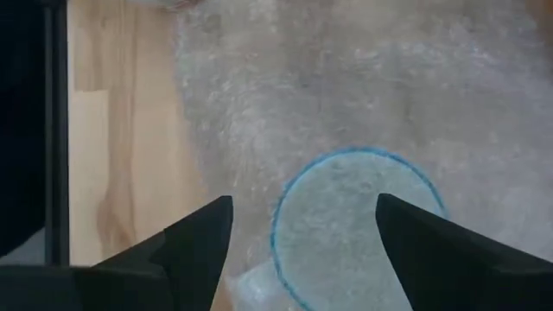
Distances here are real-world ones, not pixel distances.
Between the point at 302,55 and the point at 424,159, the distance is 13.6 centimeters.
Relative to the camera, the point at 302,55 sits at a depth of 24.4 centimeters.
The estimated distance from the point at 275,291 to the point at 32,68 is 28.8 centimeters.
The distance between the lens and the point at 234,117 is 24.0 centimeters.
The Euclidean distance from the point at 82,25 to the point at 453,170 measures 35.1 centimeters.
